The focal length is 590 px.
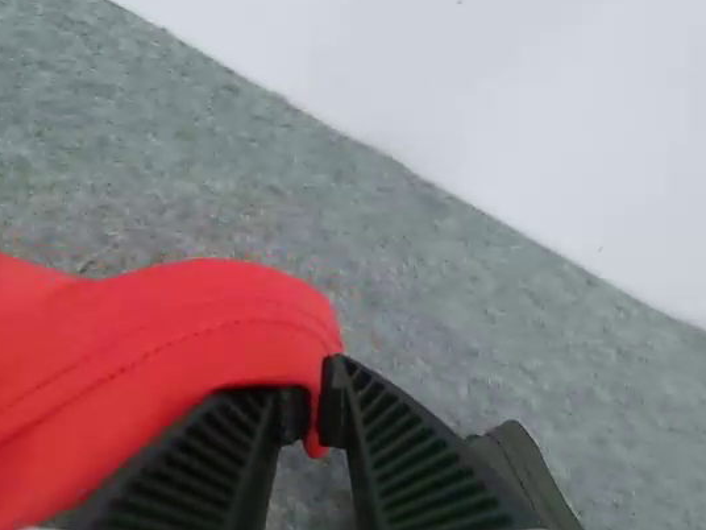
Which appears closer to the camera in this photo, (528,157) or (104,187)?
(104,187)

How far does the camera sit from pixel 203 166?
1.151 feet

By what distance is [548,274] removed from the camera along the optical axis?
0.45 m

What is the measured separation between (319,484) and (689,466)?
273 mm

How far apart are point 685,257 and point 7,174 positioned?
1.606 ft

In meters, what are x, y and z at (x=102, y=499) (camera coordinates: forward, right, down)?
(0.081, -0.034, 0.031)

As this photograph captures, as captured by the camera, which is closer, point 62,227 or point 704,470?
point 62,227

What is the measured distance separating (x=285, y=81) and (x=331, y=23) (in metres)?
0.06

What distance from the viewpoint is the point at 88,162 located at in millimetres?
316

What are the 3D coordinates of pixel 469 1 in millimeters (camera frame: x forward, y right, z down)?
(384, 76, -171)

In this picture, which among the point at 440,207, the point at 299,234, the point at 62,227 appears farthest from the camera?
the point at 440,207

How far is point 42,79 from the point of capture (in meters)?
0.33

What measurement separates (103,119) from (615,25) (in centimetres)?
32.1

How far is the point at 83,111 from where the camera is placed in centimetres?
33.3

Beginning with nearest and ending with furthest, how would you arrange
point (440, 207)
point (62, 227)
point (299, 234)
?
point (62, 227) → point (299, 234) → point (440, 207)

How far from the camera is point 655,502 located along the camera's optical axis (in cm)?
36.7

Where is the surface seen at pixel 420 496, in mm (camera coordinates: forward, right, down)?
(89, 10, 34)

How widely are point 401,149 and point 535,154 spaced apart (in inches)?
4.10

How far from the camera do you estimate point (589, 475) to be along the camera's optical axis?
0.35 meters

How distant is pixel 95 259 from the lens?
28.7 centimetres

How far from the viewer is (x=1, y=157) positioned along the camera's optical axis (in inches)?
11.60

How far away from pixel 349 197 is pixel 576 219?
0.21m

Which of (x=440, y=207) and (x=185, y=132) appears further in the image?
(x=440, y=207)
